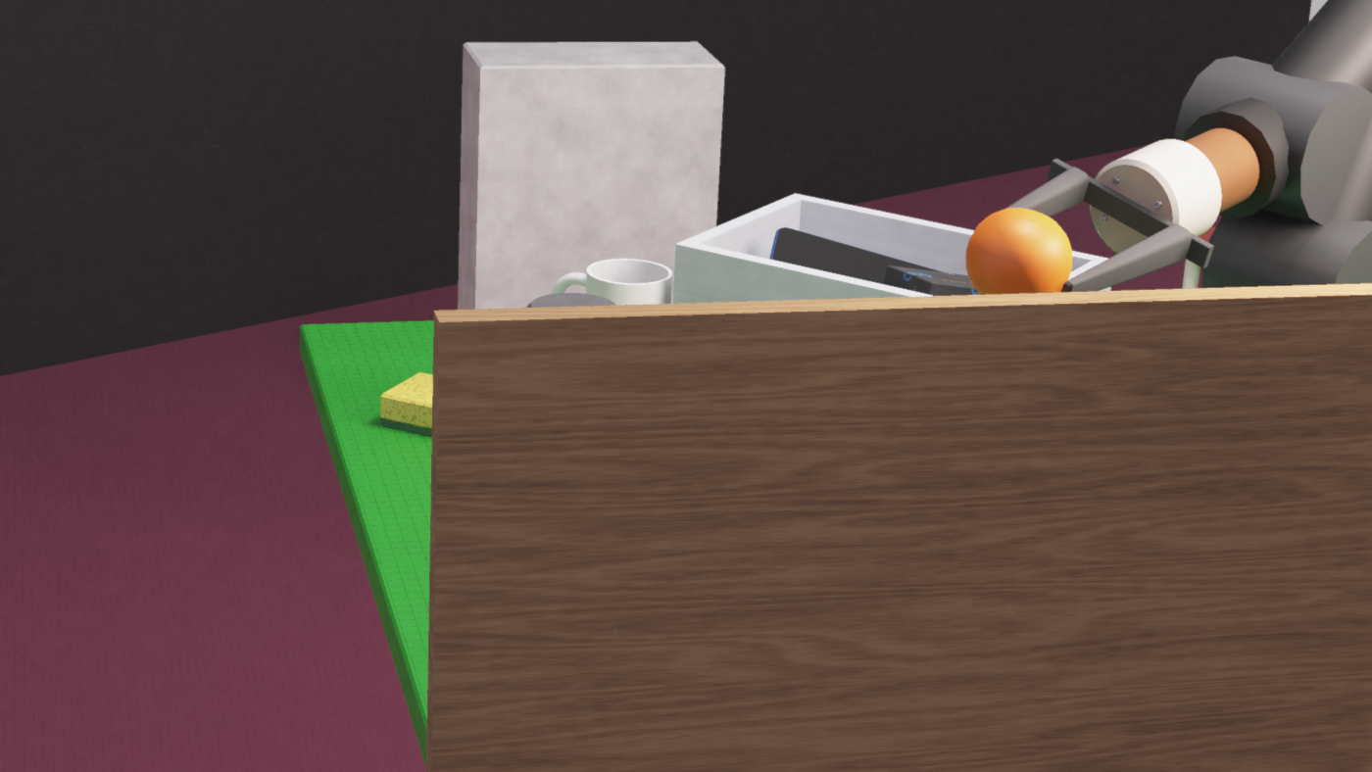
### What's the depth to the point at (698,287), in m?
Roughly 2.1 meters.

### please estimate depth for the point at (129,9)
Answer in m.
4.7 meters from the camera.

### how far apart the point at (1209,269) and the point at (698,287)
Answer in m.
Somewhere around 0.4 meters.

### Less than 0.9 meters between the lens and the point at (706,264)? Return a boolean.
false

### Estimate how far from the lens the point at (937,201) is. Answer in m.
About 6.2 meters.

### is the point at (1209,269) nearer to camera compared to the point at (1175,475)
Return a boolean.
false

